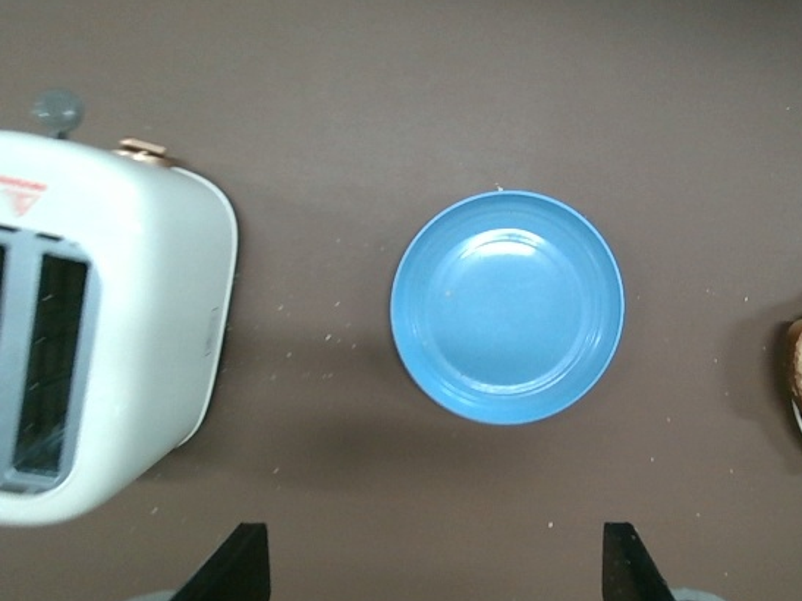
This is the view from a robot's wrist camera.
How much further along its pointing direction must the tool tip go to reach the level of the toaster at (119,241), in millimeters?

153 mm

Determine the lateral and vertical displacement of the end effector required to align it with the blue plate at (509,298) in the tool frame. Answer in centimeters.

right by 4.0 cm and up by 5.2 cm

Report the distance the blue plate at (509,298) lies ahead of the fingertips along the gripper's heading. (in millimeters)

336 mm

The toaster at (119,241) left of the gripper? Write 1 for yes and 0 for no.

1

